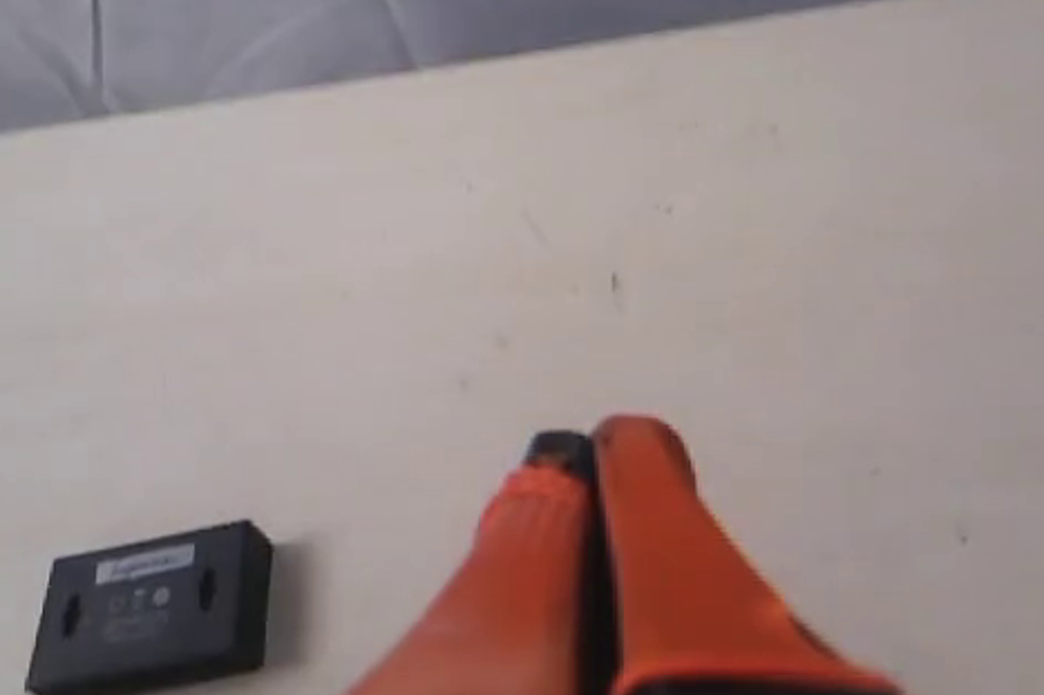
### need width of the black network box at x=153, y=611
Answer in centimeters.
about 5.7 cm

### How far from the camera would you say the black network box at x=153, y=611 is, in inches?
about 16.7 in

